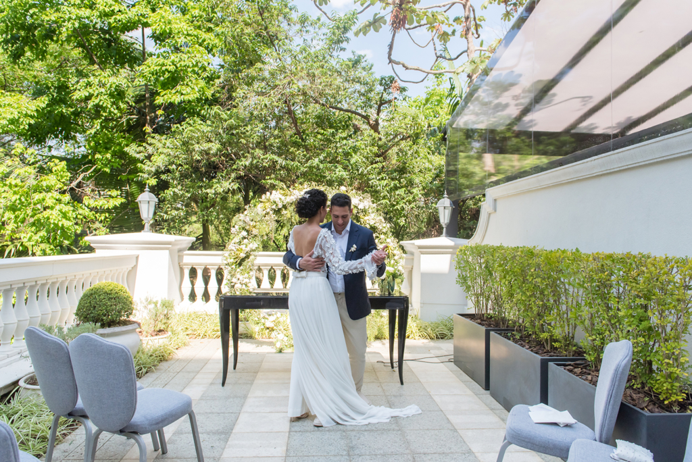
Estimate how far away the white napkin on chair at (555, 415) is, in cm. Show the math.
Edges: (528, 413), (577, 421)
True size ≈ 26.4 cm
Size in the image = √((577 − 528)² + (421 − 413)²) = 50 px
Focal length ≈ 460 px
Distance = focal length × true size / size in the image = 460 × 26.4 / 50 = 242.9 cm
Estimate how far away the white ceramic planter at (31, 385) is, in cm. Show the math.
Edges: (31, 372), (39, 399)
True size ≈ 20.9 cm
Size in the image = √((39 − 31)² + (399 − 372)²) = 28 px
Distance = focal length × true size / size in the image = 460 × 20.9 / 28 = 343.4 cm
